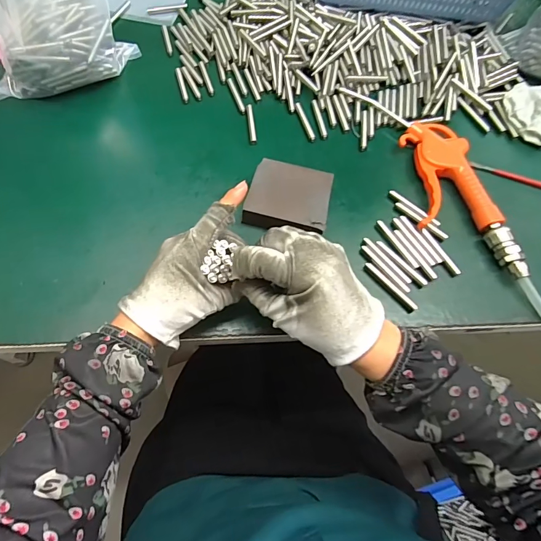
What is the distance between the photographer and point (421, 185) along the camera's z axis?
0.443 meters

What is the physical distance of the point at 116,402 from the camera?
0.267 metres

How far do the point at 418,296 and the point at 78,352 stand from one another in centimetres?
29.8

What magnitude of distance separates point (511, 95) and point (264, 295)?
419 mm

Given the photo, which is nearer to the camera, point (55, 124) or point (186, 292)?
point (186, 292)

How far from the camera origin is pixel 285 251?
11.13 inches

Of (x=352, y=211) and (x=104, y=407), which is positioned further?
(x=352, y=211)

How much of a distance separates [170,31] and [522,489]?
0.603 meters

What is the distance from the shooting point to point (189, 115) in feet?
1.482

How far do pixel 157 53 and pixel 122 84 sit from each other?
66 mm

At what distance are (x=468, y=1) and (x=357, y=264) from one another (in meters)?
0.417

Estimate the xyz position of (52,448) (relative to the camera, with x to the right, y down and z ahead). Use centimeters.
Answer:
(-14.1, 11.4, 24.4)

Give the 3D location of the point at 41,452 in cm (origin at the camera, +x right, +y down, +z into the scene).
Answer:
(-14.8, 11.6, 24.2)

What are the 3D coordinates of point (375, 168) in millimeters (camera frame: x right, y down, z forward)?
(115, -117, 450)

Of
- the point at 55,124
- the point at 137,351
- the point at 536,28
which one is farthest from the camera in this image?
the point at 536,28

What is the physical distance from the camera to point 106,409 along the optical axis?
0.872 ft

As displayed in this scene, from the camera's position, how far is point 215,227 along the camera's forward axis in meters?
0.308

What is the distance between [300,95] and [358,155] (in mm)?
109

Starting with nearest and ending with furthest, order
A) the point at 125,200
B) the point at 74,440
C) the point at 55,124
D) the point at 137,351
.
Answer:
the point at 74,440 → the point at 137,351 → the point at 125,200 → the point at 55,124

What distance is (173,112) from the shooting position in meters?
0.453

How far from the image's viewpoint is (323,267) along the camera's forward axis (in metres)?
0.279

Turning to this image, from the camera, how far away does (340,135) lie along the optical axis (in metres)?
0.460

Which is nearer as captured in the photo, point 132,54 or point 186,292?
point 186,292
